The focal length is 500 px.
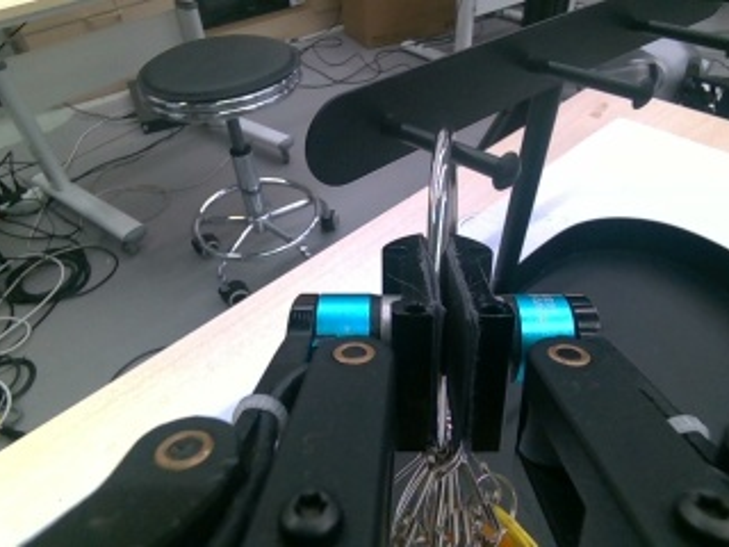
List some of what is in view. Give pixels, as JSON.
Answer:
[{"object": "key ring", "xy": [440, 188]}]

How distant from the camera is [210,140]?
1805 mm

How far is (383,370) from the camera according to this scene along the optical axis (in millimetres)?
71

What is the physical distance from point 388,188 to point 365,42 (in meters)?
1.183

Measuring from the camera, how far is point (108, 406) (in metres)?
0.307

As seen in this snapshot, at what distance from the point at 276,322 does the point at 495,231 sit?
18.1cm

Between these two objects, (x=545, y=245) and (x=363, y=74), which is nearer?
(x=545, y=245)

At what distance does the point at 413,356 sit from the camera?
8.5 centimetres

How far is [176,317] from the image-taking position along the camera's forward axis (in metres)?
1.196

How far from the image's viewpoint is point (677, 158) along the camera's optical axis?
1.448 feet

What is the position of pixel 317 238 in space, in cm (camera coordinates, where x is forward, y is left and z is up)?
(137.2, 12.6, 9.7)

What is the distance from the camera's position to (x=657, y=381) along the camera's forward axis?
10.92 inches

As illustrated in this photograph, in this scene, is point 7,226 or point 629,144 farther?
point 7,226

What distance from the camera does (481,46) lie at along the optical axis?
0.149m

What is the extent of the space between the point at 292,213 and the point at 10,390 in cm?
77.7

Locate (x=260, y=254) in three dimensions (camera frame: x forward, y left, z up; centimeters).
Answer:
(130.5, 26.7, 5.0)

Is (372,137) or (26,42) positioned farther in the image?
(26,42)

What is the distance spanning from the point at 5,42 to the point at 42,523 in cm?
146.3
